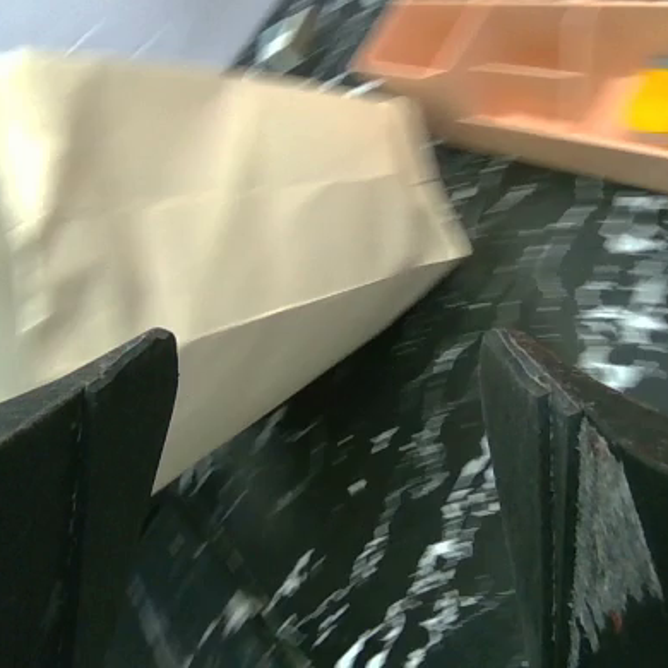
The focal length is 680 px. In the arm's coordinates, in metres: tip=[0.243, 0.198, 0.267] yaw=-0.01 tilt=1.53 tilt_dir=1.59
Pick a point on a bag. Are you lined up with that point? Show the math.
Bag: at (31, 209)
Where the gripper would land if it went straight down: (650, 555)
Gap right in the picture ≈ -0.123 m
Gap up in the picture ≈ 0.088 m
Picture right, in the arm's axes = (cos(yaw), sin(yaw)) = (cos(-0.01), sin(-0.01)) = (1.000, -0.010)
Picture up, in the arm's axes = (-sin(yaw), cos(yaw)) = (0.010, 1.000)
Move = gap right × picture right + gap up × picture up = -0.123 × (1.000, -0.010) + 0.088 × (0.010, 1.000) = (-0.122, 0.089) m
Goal = tip + move = (0.243, 0.198) + (-0.122, 0.089) = (0.121, 0.287) m
Length of the move = √((-0.122)² + 0.089²) = 0.151 m
Lined up (within 0.02 m)? 0.151 ≥ 0.02, so no
